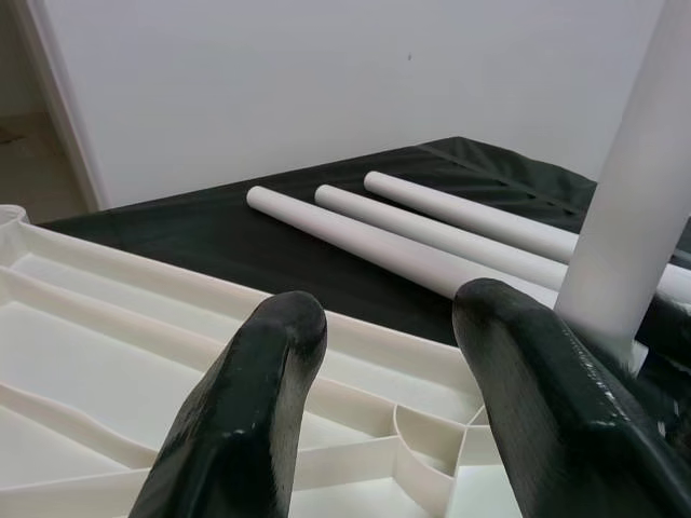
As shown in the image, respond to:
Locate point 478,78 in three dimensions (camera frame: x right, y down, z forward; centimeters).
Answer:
(22.7, -33.8, 78.6)

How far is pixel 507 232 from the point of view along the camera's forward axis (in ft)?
1.25

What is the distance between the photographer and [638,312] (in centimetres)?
19.2

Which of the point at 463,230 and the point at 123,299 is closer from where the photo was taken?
the point at 123,299

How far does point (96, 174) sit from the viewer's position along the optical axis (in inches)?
21.49

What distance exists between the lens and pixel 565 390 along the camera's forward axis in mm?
61

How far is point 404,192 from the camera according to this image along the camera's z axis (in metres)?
0.47

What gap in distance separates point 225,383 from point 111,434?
7.60 inches

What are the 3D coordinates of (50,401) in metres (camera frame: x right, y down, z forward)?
(-0.160, 0.072, 0.228)

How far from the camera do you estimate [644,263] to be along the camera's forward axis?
181mm

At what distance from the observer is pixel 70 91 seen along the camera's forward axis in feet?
1.62

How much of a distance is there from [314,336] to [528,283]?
25.9cm

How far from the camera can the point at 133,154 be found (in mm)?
552

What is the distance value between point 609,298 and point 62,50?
22.44 inches

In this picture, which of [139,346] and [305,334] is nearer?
[305,334]

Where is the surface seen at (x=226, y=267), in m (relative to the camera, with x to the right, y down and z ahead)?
(-0.109, 0.002, 0.373)

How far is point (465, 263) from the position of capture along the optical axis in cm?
31.1

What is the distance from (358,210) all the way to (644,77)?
0.29 metres

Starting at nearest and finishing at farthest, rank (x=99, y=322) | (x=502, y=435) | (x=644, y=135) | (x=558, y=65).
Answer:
(x=502, y=435)
(x=644, y=135)
(x=99, y=322)
(x=558, y=65)

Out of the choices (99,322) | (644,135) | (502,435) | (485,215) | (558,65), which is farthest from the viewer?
(558,65)

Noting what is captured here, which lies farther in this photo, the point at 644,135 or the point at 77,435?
the point at 77,435

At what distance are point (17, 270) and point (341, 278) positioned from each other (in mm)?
261

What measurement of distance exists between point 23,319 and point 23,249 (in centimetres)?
8.9
